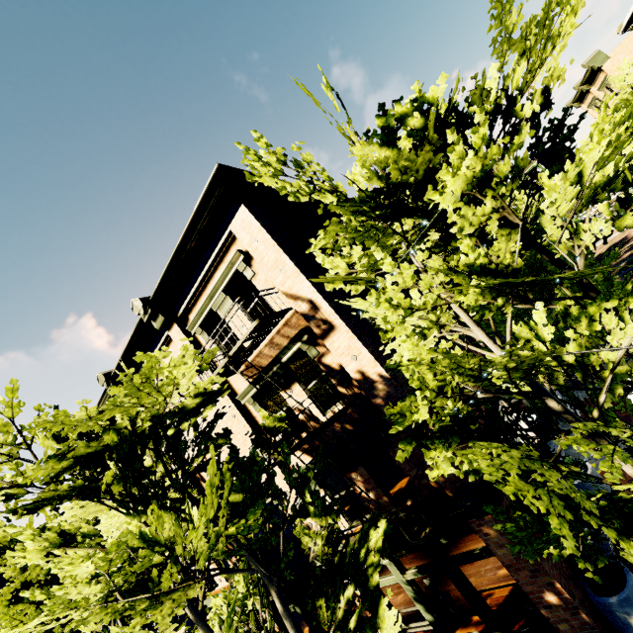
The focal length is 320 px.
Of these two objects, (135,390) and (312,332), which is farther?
(312,332)

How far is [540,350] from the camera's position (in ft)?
20.7

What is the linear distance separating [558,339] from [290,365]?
6.44 meters

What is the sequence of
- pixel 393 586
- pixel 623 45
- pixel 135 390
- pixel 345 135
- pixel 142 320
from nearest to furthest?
pixel 345 135 < pixel 135 390 < pixel 142 320 < pixel 393 586 < pixel 623 45

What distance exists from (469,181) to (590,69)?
40.7 metres

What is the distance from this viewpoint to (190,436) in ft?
41.7

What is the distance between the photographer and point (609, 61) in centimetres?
2778

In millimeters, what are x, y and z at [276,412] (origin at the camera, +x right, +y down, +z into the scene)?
(-1282, 3087, 10133)

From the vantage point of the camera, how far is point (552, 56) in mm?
4617

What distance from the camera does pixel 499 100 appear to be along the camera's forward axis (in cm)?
448

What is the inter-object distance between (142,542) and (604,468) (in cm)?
618

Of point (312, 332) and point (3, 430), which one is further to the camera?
point (312, 332)

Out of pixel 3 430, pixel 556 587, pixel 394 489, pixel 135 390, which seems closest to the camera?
pixel 135 390

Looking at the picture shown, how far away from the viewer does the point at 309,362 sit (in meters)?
9.06

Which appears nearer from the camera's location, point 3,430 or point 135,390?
point 135,390

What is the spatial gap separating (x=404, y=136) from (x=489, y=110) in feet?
7.77

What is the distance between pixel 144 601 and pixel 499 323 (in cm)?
1131

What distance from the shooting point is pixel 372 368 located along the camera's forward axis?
25.1ft

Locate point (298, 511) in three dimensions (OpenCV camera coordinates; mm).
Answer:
(-311, 3325, 5387)

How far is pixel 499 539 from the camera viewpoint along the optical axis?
270 inches

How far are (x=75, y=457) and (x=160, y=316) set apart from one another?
6822 millimetres

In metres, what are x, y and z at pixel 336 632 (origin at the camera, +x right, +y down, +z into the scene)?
(0.43, 6.77, 6.78)

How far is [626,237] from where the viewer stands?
3416 centimetres
